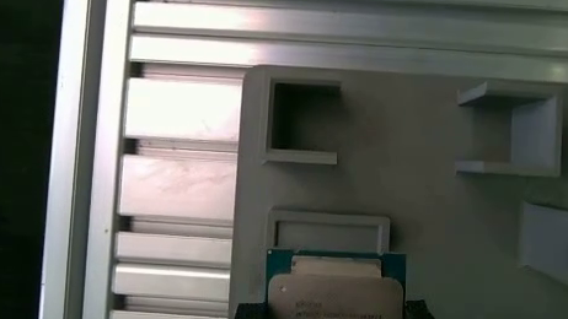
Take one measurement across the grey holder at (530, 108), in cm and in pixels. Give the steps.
Physical size ~ 3.8 cm
Edge pixels: (507, 175), (510, 85)
Size in the image = sqrt((510 - 507)**2 + (175 - 85)**2) = 90 px
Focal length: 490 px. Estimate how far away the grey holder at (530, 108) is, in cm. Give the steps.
Distance = focal length * physical size / size in the image = 490 * 3.8 / 90 = 20.7 cm
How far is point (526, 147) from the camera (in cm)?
22.5
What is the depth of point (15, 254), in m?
1.102
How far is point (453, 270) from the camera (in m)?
0.239
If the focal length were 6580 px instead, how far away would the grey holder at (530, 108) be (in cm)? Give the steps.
Distance = focal length * physical size / size in the image = 6580 * 3.8 / 90 = 277.8 cm
